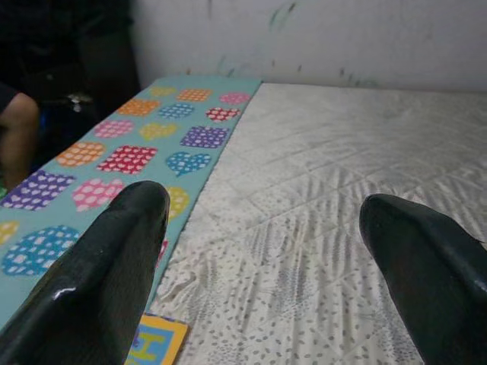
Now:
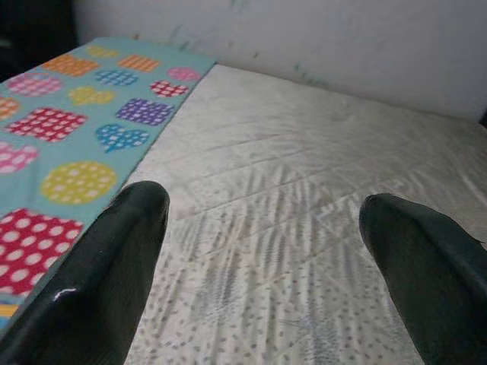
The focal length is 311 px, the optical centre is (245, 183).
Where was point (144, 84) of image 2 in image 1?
[200, 113]
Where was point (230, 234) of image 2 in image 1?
[296, 238]
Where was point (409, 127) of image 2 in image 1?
[473, 112]
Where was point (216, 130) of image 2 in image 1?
[271, 144]
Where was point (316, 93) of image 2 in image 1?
[365, 94]
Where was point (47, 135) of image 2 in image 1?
[128, 169]
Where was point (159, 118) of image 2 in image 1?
[217, 140]
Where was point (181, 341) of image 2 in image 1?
[263, 335]
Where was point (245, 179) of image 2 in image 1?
[304, 186]
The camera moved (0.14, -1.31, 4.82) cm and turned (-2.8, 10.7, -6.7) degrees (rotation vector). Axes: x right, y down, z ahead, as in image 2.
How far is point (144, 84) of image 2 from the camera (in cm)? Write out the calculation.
Match in image 1: (200, 113)
Lens distortion: small
With the camera's turn undone = (200, 113) rotated by (2.8, -10.7, 6.7) degrees = (148, 85)
Shift in x = 148 - 144 = 4 px, too small to triangulate
Depth by eye: about 102.4 cm
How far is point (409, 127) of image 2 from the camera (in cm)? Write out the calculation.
Match in image 1: (473, 112)
Lens distortion: small
With the camera's turn undone = (473, 112) rotated by (2.8, -10.7, 6.7) degrees = (402, 126)
Shift in x = 402 - 409 = -7 px, too small to triangulate
Depth by eye: about 120.3 cm
